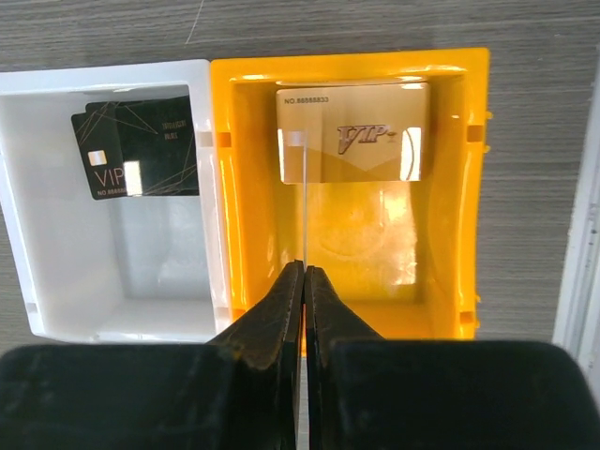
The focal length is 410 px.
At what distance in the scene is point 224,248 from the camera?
0.20m

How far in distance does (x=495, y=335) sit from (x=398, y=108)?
174mm

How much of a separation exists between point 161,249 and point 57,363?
27.5cm

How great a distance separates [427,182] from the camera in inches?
9.35

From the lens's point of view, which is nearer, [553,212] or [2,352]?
[553,212]

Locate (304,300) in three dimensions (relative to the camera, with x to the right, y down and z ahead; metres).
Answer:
(0.001, 0.020, 0.108)

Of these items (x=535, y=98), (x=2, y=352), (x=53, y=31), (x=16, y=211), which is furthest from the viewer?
(x=2, y=352)

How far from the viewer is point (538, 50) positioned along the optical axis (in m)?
0.23

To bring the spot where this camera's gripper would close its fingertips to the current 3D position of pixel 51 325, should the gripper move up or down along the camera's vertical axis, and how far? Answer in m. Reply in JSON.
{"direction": "down", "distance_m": 0.041}

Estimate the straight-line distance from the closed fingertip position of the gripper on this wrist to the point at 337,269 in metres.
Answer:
0.13

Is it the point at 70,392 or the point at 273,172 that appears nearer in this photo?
the point at 70,392

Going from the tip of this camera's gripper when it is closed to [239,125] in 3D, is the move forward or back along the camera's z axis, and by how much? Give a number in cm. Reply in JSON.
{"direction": "forward", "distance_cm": 4.1}

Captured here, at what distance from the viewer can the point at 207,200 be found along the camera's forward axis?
7.81 inches

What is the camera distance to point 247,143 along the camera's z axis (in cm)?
20.0

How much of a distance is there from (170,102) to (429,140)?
151 mm

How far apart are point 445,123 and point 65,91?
0.601 ft

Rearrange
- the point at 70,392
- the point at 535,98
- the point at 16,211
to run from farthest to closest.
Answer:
the point at 535,98 → the point at 16,211 → the point at 70,392

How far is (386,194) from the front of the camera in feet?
0.85

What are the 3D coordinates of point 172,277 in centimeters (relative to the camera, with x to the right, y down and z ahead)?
(-9.4, 3.9, 30.2)

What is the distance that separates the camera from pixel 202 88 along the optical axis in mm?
184

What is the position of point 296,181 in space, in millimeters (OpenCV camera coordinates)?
(-2, -26, 241)

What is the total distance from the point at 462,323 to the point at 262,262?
0.11 meters

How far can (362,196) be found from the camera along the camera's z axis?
0.26 metres

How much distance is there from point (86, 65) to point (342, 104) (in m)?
0.17

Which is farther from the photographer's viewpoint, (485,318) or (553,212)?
(485,318)

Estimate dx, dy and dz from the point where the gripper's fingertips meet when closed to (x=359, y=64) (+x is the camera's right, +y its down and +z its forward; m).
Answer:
(0.025, -0.086, 0.023)

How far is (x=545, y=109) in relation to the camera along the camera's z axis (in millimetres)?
237
